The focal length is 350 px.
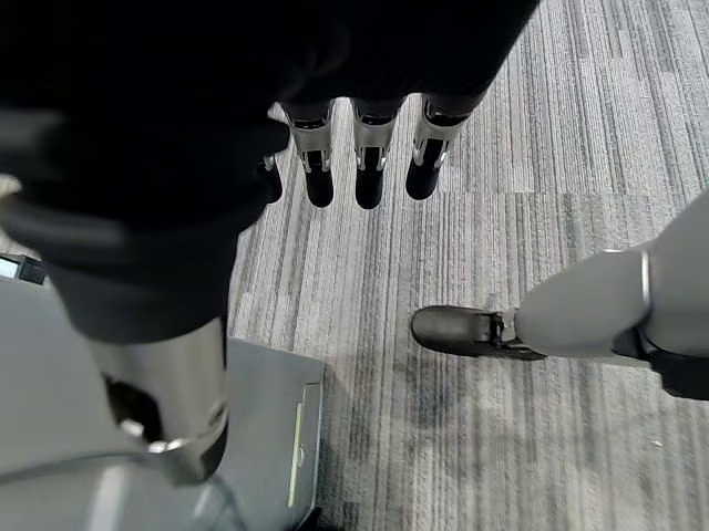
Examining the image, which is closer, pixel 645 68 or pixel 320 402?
pixel 320 402

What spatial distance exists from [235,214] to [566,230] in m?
0.65

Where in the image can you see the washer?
(266, 420)

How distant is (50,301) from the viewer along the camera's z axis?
130 millimetres

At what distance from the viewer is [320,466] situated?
1.706 ft

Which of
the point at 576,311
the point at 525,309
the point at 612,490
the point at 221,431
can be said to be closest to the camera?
the point at 221,431

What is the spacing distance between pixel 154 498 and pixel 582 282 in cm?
28.9

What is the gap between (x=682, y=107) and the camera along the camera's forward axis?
612 mm

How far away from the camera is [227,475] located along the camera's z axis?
239 millimetres

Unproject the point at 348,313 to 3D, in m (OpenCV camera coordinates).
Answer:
(0.018, 0.052, 0.574)

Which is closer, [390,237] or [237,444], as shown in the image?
[237,444]

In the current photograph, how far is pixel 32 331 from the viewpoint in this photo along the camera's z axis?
12.3 cm

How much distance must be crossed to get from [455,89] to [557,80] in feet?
2.53

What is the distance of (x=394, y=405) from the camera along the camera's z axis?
52.7 centimetres

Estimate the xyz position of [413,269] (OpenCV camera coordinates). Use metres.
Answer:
(0.126, -0.022, 0.580)

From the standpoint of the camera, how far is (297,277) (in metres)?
0.60

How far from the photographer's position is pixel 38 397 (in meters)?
0.12
